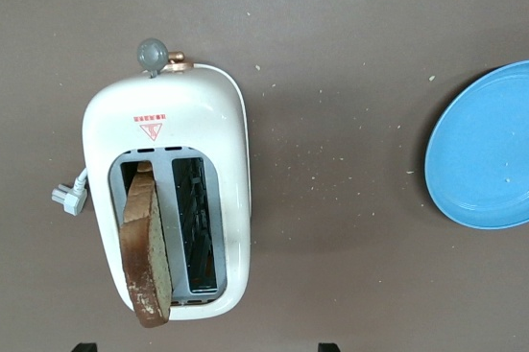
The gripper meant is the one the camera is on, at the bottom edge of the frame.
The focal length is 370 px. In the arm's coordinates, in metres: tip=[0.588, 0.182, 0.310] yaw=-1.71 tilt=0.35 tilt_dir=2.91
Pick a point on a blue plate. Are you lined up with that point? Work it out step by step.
Blue plate: at (482, 148)
Spot straight below the gripper: (225, 205)
Gap right in the picture ≈ 0.300 m
Gap up in the picture ≈ 0.003 m
Picture right, in the arm's axes = (cos(yaw), sin(yaw)) = (cos(-1.71), sin(-1.71)) = (-0.139, -0.990)
Picture up, in the arm's axes = (-sin(yaw), cos(yaw)) = (0.990, -0.139)
Move = gap right × picture right + gap up × picture up = 0.300 × (-0.139, -0.990) + 0.003 × (0.990, -0.139) = (-0.039, -0.297) m
New position = tip + move = (0.588, 0.182) + (-0.039, -0.297) = (0.549, -0.115) m
Distance to move = √((-0.039)² + (-0.297)²) = 0.300 m
Lined up (within 0.02 m)? 0.300 ≥ 0.02, so no
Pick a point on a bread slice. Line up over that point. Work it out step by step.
Bread slice: at (140, 234)
Spot straight below the gripper: (225, 205)
Gap right in the picture ≈ -0.056 m
Gap up in the picture ≈ 0.004 m
Picture right, in the arm's axes = (cos(yaw), sin(yaw)) = (cos(-1.71), sin(-1.71)) = (-0.139, -0.990)
Picture up, in the arm's axes = (-sin(yaw), cos(yaw)) = (0.990, -0.139)
Move = gap right × picture right + gap up × picture up = -0.056 × (-0.139, -0.990) + 0.004 × (0.990, -0.139) = (0.012, 0.055) m
New position = tip + move = (0.588, 0.182) + (0.012, 0.055) = (0.600, 0.237) m
Distance to move = √(0.012² + 0.055²) = 0.056 m
Lined up already (within 0.02 m)? 0.056 ≥ 0.02, so no
